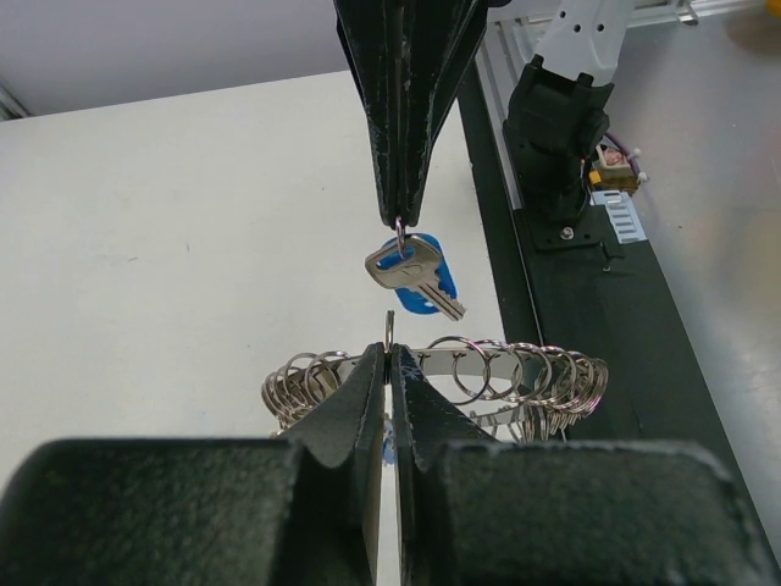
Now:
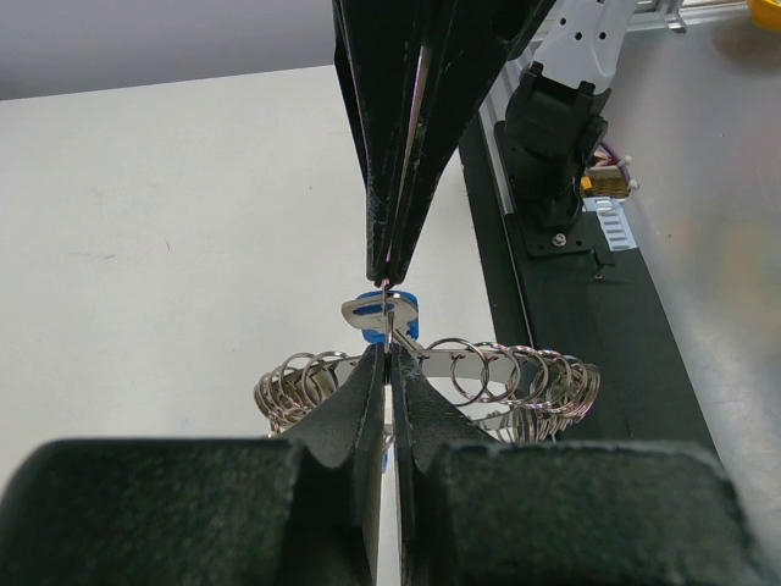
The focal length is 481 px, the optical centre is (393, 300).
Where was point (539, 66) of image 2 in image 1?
[540, 59]
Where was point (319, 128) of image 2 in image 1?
[330, 132]
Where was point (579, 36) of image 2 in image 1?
[577, 28]
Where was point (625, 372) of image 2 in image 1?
[635, 364]
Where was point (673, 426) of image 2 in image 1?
[684, 418]
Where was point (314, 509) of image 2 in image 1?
on the gripper
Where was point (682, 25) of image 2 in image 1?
[694, 17]
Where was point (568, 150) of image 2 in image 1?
[567, 143]
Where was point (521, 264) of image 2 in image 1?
[529, 259]
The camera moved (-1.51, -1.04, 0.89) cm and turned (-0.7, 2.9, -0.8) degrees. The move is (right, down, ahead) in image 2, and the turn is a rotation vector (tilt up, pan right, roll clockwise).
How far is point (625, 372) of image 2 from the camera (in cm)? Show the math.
Same point in image 1: (635, 364)
Lens distortion: small
With the camera's turn undone = (635, 364) rotated by (0.7, -2.9, 0.8) degrees = (604, 360)
Shift in x = 604 - 625 = -21 px
Pixels from centre = 604 - 393 = 211 px
Depth = (focal length * move right - pixels from centre * move ahead) / shift = (481 * (-1.51) - 211 * 0.89) / (-21) = (-726.31 - 187.79) / (-21) = -914.1 / (-21) = 43.5 cm
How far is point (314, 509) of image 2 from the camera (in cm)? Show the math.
Same point in image 1: it moves with the camera, so can't triangulate
Depth by eye: about 4.6 cm
